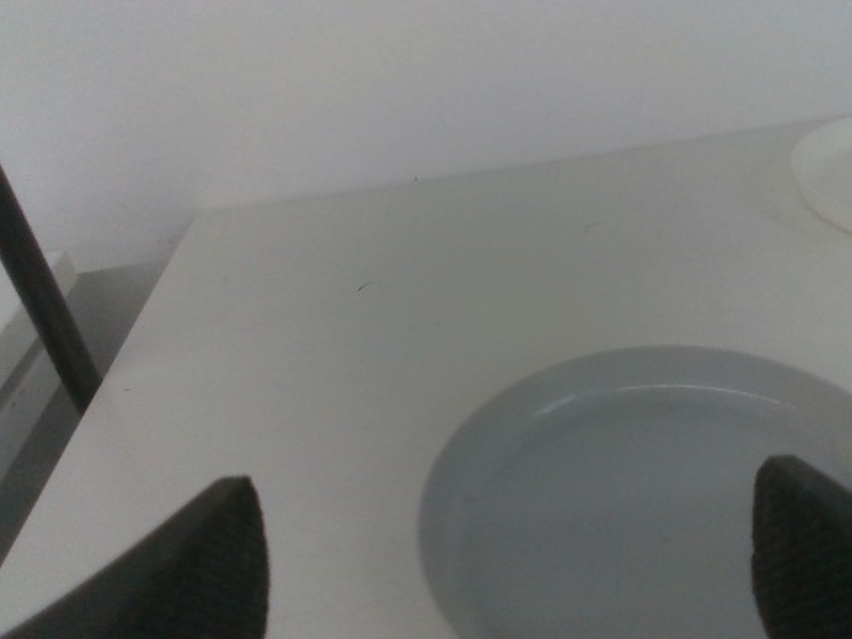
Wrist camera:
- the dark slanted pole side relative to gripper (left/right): left
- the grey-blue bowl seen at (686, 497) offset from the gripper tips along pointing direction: 16 centimetres
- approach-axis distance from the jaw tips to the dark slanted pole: 26 centimetres
